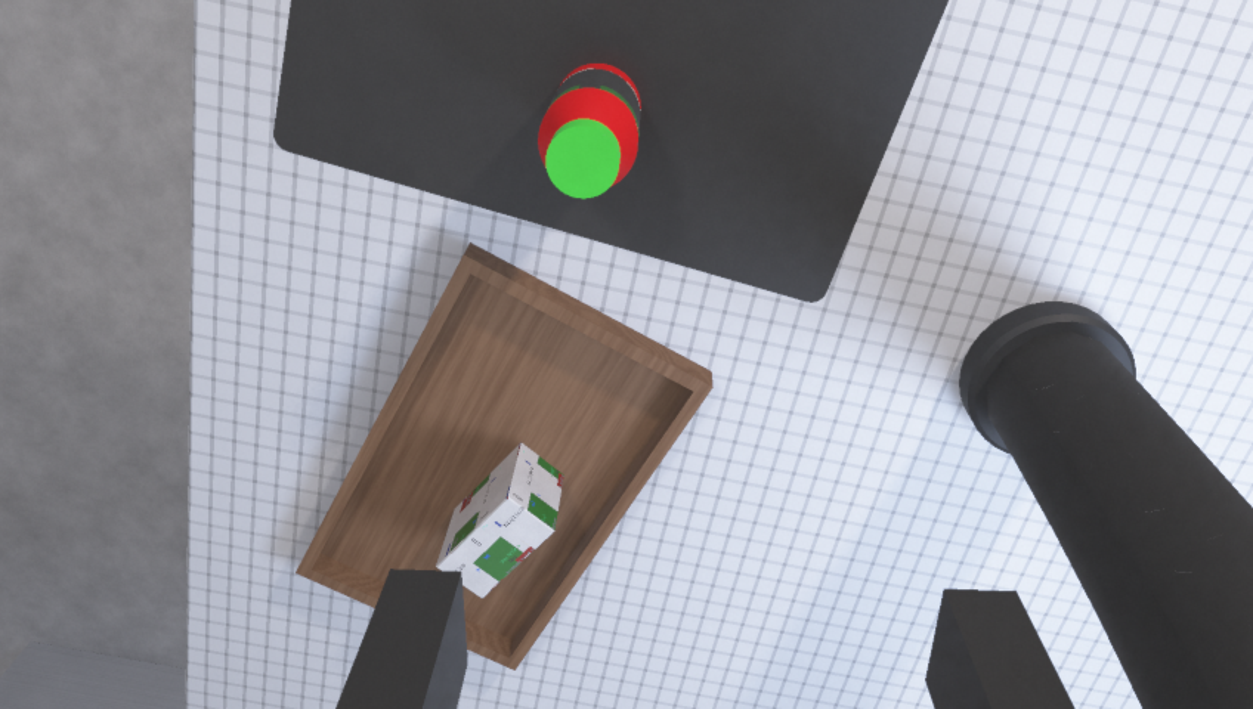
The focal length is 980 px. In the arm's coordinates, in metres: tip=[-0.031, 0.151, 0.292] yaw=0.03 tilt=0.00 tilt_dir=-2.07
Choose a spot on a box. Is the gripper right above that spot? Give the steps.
Box: pixel (503, 520)
Where the gripper would land: (673, 121)
Offset right in the picture: about -0.085 m
Offset up in the picture: about -0.206 m
Picture right, in the arm's axes = (cos(yaw), sin(yaw)) = (cos(0.03), sin(0.03)) = (1.000, 0.030)
Picture up, in the arm's axes = (-sin(yaw), cos(yaw)) = (-0.030, 1.000)
Move = offset right * picture right + offset up * picture up = -0.085 * (1.000, 0.030) + (-0.206) * (-0.030, 1.000) = (-0.079, -0.209) m
New position = tip + move = (-0.031, 0.151) + (-0.079, -0.209) = (-0.110, -0.058) m
Length of the move = sqrt((-0.079)^2 + (-0.209)^2) = 0.223 m
Lined up (within 0.02 m)? 0.223 >= 0.02, so no
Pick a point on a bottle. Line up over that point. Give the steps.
Bottle: pixel (591, 130)
Where the gripper would land: (673, 121)
Offset right in the picture: about -0.034 m
Offset up in the picture: about 0.019 m
Picture right, in the arm's axes = (cos(yaw), sin(yaw)) = (cos(0.03), sin(0.03)) = (1.000, 0.030)
Picture up, in the arm's axes = (-sin(yaw), cos(yaw)) = (-0.030, 1.000)
Move = offset right * picture right + offset up * picture up = -0.034 * (1.000, 0.030) + 0.019 * (-0.030, 1.000) = (-0.035, 0.018) m
New position = tip + move = (-0.031, 0.151) + (-0.035, 0.018) = (-0.066, 0.169) m
Length of the move = sqrt((-0.035)^2 + 0.018^2) = 0.039 m
Lined up before moving (within 0.02 m)? 0.039 >= 0.02, so no
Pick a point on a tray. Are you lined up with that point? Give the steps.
Tray: pixel (475, 412)
Where the gripper would land: (673, 121)
Offset right in the picture: about -0.109 m
Offset up in the picture: about -0.172 m
Picture right, in the arm's axes = (cos(yaw), sin(yaw)) = (cos(0.03), sin(0.03)) = (1.000, 0.030)
Picture up, in the arm's axes = (-sin(yaw), cos(yaw)) = (-0.030, 1.000)
Move = offset right * picture right + offset up * picture up = -0.109 * (1.000, 0.030) + (-0.172) * (-0.030, 1.000) = (-0.104, -0.175) m
New position = tip + move = (-0.031, 0.151) + (-0.104, -0.175) = (-0.135, -0.024) m
Length of the move = sqrt((-0.104)^2 + (-0.175)^2) = 0.204 m
Lined up (within 0.02 m)? 0.204 >= 0.02, so no
